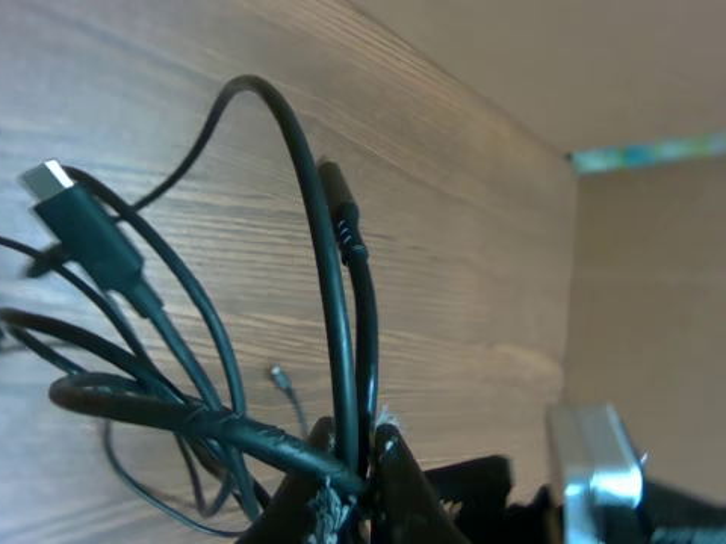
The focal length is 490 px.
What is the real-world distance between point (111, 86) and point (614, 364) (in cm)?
88.7

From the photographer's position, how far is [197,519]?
17.80 inches

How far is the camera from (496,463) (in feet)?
0.771

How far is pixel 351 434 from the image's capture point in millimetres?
83

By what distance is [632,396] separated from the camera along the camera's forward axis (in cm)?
85.9

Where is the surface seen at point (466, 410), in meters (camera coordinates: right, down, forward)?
(0.155, 0.208, 0.735)

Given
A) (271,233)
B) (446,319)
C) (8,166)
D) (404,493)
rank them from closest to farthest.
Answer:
(404,493) < (8,166) < (271,233) < (446,319)

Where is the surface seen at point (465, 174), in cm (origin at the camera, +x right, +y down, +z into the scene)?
(15.3, -14.6, 73.4)

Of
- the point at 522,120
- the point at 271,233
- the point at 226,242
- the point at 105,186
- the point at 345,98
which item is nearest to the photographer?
the point at 105,186

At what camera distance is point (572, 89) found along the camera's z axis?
717mm

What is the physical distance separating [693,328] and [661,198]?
238 millimetres

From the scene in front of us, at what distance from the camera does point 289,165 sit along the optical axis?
20.53 inches

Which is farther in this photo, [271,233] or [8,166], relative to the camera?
[271,233]

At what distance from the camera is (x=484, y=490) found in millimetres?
229

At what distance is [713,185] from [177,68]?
2.807 ft

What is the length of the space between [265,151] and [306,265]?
4.95 inches

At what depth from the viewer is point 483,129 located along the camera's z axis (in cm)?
76.6

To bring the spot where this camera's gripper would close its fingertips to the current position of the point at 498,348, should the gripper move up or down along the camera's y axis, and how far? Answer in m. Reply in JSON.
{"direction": "down", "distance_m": 0.090}

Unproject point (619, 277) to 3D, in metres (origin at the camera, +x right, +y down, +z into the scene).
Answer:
(0.479, 0.010, 0.911)

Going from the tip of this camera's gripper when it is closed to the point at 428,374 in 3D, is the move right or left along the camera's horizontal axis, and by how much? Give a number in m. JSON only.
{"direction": "right", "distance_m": 0.091}

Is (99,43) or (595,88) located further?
(595,88)

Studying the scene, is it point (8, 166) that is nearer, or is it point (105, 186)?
point (8, 166)

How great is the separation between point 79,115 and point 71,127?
0.012m

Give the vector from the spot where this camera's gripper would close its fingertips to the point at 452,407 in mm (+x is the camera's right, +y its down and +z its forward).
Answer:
(131, 163, 617)

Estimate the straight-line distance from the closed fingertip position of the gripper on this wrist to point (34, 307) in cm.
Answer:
36.6

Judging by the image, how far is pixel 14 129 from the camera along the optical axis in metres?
0.359

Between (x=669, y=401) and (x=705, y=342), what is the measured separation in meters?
0.115
